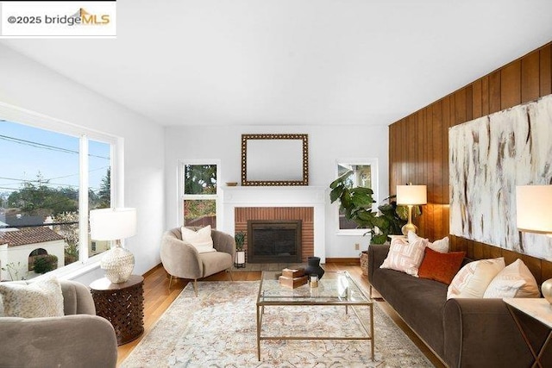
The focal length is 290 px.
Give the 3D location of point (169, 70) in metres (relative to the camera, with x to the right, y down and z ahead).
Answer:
(-1.00, -1.06, 2.74)

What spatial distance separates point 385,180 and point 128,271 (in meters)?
4.38

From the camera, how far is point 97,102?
3.45m

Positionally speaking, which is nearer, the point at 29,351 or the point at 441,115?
the point at 29,351

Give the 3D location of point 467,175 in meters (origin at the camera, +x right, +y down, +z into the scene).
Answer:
(2.05, -0.09, 3.14)

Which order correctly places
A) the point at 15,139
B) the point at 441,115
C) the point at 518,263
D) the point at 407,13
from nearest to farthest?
the point at 407,13
the point at 518,263
the point at 15,139
the point at 441,115

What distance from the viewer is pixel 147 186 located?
4.67m

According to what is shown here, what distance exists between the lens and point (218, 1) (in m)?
1.69

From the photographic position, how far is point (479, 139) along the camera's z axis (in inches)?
116

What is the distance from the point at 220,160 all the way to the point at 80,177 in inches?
92.7

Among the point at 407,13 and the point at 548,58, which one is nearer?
the point at 407,13

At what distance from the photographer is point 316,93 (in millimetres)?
3441

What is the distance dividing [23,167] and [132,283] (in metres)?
1.45

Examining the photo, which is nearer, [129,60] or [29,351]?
[29,351]

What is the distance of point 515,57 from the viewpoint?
2.51m

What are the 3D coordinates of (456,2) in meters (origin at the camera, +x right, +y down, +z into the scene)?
(1.06, -1.07, 1.72)

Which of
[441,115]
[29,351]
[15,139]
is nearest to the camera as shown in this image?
[29,351]

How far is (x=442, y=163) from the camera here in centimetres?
366

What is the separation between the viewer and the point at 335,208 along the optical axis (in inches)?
213

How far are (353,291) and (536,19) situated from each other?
8.12ft

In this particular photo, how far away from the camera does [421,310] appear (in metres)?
2.35

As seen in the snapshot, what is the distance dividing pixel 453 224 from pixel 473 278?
1.21 metres

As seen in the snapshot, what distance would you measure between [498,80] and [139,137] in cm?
451
